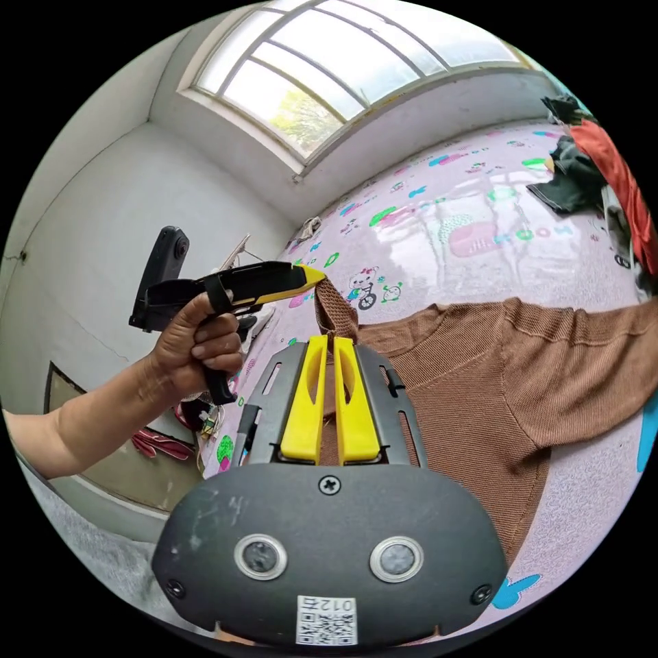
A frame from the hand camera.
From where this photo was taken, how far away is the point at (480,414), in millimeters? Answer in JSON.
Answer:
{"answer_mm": 206}
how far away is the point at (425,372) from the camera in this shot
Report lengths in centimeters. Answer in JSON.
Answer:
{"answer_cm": 30.3}
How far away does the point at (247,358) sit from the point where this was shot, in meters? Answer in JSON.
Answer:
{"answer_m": 0.938}
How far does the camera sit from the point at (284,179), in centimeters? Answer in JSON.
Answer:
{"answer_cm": 152.8}
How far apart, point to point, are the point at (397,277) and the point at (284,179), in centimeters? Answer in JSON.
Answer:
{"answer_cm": 186.2}
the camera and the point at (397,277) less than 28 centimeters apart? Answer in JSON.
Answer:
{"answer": false}
